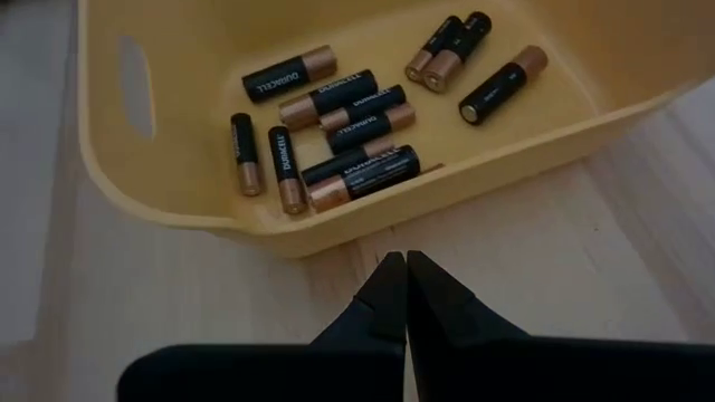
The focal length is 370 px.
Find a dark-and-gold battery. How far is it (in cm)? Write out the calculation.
Location: (520, 72)
Edge pixels: (463, 118), (543, 50)
Size in the image = √((543 − 463)² + (118 − 50)²) = 105 px
Real size ≈ 5.2 cm
Distance from the camera = focal length × real size / size in the image = 370 × 5.2 / 105 = 18.3 cm
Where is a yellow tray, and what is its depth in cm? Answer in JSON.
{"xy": [629, 48], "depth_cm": 15.1}
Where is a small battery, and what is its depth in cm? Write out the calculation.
Location: (311, 66)
Edge pixels: (246, 91), (335, 57)
Size in the image = √((335 − 246)² + (91 − 57)²) = 95 px
Real size ≈ 4.9 cm
Distance from the camera = focal length × real size / size in the image = 370 × 4.9 / 95 = 19.1 cm
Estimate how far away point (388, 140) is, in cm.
16.9
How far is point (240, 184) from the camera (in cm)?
16.8
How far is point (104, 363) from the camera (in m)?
0.15
